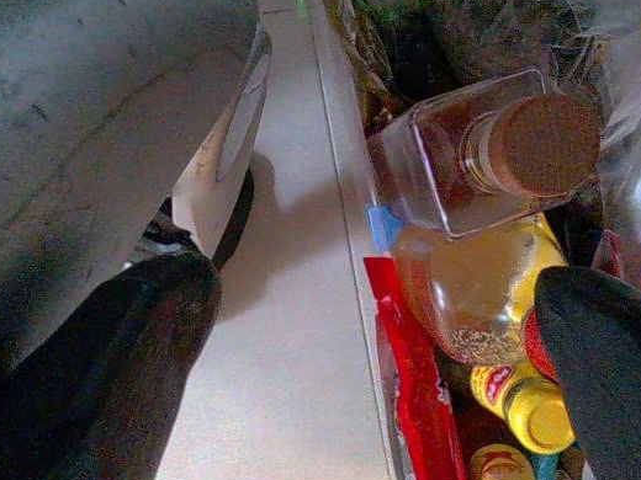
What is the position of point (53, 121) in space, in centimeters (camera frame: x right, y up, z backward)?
(-4.0, 1.8, -7.7)

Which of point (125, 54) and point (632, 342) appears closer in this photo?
point (632, 342)

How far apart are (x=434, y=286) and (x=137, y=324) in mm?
171

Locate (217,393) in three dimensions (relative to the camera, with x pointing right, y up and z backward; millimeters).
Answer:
(-126, -188, -621)

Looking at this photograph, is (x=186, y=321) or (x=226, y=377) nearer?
(x=186, y=321)

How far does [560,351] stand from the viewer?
3.50 inches

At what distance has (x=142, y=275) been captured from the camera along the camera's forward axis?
0.263 feet

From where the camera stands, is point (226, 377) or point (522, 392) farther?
point (226, 377)

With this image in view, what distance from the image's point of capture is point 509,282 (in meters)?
0.21

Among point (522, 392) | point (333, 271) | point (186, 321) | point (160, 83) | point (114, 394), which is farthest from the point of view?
point (333, 271)

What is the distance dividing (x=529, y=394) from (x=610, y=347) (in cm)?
16.3

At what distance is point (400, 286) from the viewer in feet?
0.86

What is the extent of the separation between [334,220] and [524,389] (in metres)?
0.41

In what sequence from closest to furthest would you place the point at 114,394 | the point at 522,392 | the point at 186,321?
the point at 114,394
the point at 186,321
the point at 522,392

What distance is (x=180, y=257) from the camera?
0.09 metres

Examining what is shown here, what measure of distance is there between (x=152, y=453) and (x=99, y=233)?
1.53 inches

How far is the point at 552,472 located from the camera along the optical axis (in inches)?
10.08

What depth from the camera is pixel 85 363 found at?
0.211 ft

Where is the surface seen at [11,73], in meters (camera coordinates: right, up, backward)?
(-0.044, 0.024, -0.073)

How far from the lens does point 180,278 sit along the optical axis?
0.08 meters

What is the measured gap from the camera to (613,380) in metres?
0.07

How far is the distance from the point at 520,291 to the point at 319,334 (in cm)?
42.6
